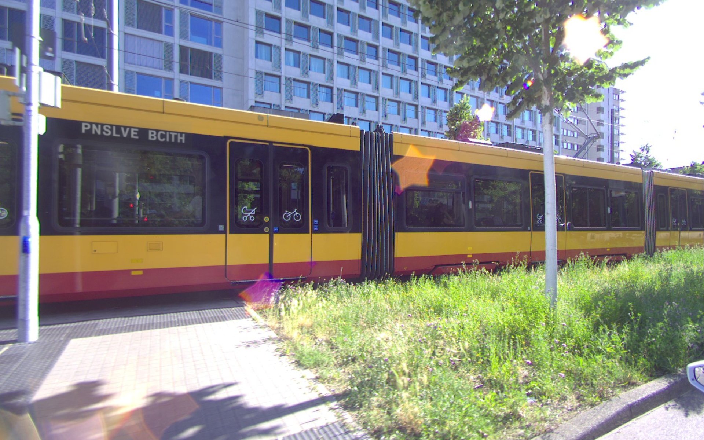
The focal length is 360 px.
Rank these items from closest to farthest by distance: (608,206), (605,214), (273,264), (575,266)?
(273,264), (575,266), (605,214), (608,206)

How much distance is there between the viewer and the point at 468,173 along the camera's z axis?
344 inches

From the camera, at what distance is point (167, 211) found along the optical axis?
5619 mm

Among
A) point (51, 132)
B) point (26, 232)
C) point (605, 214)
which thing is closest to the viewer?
point (26, 232)

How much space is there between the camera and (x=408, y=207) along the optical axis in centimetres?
822

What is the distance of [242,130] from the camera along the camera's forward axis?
6306 millimetres

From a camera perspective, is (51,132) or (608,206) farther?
(608,206)

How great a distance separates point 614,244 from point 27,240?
14.3m

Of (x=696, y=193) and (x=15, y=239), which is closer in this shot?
(x=15, y=239)

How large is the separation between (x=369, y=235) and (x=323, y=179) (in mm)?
1432

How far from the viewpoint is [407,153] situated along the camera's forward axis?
25.9ft

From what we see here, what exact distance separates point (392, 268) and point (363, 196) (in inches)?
64.1

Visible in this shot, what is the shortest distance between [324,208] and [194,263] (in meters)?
2.48

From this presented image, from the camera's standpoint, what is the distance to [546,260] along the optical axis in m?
4.91

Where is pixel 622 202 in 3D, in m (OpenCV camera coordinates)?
(9.06, -0.67, 12.23)

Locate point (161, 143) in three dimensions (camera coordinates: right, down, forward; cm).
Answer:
(-304, -119, 567)

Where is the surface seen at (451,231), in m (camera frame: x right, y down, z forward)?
(2.26, 0.19, 8.42)

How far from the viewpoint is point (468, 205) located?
9.19 m

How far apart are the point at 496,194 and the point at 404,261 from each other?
134 inches

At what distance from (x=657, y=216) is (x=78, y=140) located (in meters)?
16.9

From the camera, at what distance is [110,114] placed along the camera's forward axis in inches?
212

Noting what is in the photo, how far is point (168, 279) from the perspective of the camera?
18.7ft

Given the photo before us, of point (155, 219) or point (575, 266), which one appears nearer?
point (155, 219)
